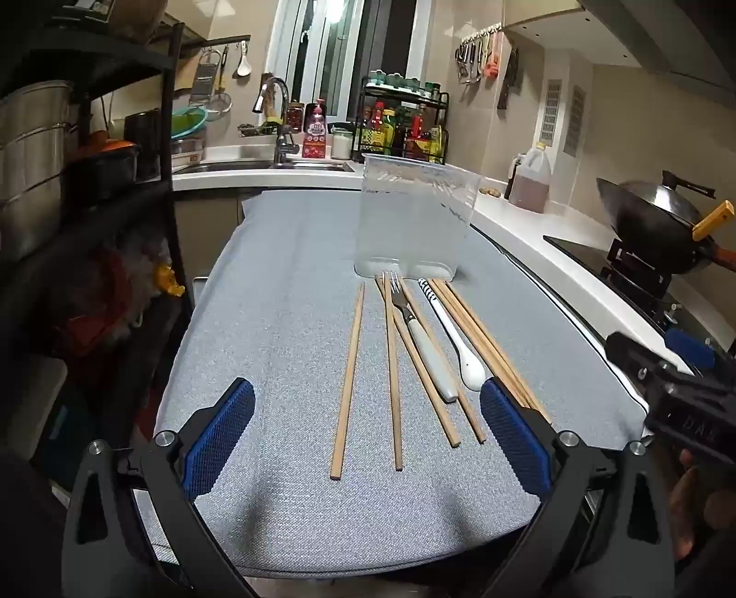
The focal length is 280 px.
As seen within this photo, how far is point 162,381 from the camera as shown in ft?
1.960

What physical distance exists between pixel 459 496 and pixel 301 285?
27.1 centimetres

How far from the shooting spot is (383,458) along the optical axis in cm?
16.2

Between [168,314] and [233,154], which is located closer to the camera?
[168,314]

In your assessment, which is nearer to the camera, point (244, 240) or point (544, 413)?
point (544, 413)

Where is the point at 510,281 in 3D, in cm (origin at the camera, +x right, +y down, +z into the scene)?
(22.6, -2.7, 40.9)

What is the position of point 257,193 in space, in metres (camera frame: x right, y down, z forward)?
(-0.315, -0.301, 0.721)

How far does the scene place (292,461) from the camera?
15.1 cm

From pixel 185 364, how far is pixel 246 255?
0.708ft

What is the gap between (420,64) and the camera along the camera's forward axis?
3.449 ft

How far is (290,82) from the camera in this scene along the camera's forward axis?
1.059 meters

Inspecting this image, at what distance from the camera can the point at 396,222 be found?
1.088 feet

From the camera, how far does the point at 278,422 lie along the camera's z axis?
0.174 meters

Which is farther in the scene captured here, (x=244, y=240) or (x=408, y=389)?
(x=244, y=240)

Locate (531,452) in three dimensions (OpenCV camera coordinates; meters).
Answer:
(0.050, 0.047, 0.066)

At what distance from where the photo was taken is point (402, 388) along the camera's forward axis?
218 millimetres

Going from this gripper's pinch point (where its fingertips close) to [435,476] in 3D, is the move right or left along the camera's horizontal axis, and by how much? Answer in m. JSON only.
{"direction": "right", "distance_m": 0.044}

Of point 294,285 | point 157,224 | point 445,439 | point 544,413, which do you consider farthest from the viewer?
point 157,224

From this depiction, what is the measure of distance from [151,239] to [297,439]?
33.53 inches

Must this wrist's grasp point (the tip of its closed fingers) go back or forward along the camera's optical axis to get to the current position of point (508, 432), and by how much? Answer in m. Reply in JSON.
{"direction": "back", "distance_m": 0.046}

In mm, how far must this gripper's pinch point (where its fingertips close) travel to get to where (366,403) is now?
82

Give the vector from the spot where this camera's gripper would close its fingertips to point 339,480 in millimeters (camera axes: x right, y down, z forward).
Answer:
(-17, 75, 15)

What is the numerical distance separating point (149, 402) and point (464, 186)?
0.818 m

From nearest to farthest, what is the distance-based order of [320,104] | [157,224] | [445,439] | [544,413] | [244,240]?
[445,439], [544,413], [244,240], [157,224], [320,104]

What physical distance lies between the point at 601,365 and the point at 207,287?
0.503m

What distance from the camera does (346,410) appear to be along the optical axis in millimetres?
192

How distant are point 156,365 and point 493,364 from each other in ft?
2.469
